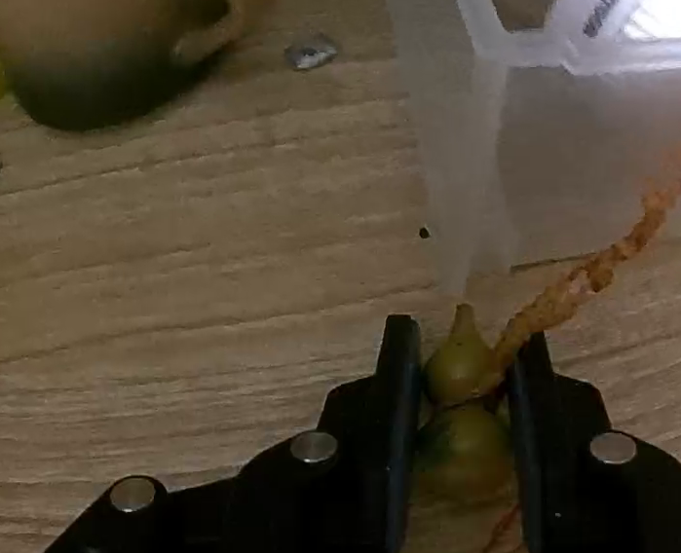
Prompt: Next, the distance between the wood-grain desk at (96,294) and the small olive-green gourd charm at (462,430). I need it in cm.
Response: 10.2

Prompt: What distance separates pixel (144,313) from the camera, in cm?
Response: 14.9

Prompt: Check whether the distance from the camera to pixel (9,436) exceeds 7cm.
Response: Yes

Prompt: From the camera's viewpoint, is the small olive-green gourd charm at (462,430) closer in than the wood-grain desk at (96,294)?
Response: Yes

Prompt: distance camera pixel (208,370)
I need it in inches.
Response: 5.5

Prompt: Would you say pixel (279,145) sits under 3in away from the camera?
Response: No

